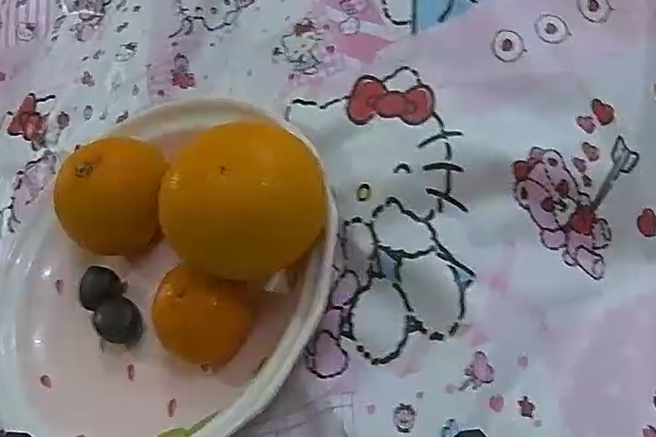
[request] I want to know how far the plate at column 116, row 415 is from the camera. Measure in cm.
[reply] about 25.6 centimeters
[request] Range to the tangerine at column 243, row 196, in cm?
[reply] about 19.5 centimeters
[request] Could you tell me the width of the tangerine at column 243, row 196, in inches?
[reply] about 2.5 inches
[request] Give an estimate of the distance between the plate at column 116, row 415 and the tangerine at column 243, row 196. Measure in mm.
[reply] about 125 millimeters
